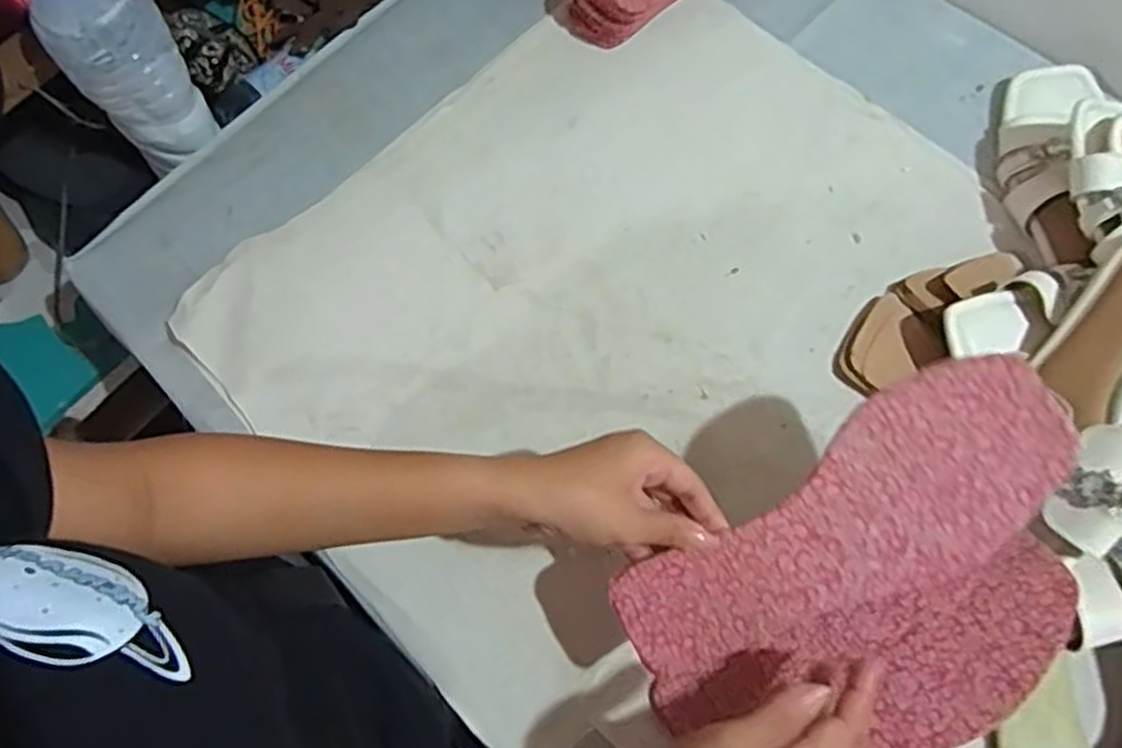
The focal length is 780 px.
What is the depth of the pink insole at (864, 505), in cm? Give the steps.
Endpoints: (652, 675), (1052, 392)
Actual size: about 25.4 cm
Size in pixels = sqrt((1052 - 652)^2 + (675 - 392)^2) = 490 px
Distance from the camera = focal length * actual size / size in pixels = 780 * 25.4 / 490 = 40.4 cm
